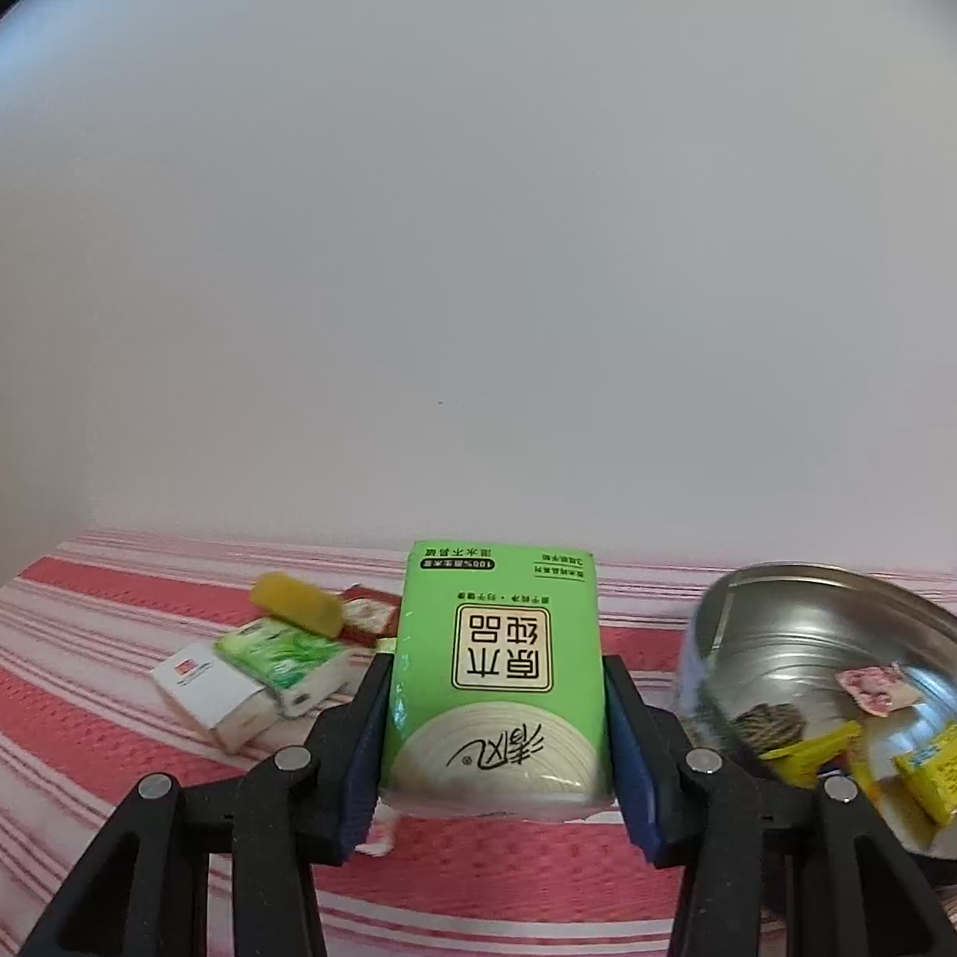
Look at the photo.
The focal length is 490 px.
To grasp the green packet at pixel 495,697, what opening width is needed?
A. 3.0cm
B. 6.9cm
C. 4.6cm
C

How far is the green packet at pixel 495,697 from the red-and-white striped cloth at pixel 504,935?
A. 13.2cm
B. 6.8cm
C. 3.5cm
A

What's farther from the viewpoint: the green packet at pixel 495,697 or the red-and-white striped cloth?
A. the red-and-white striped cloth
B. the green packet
A

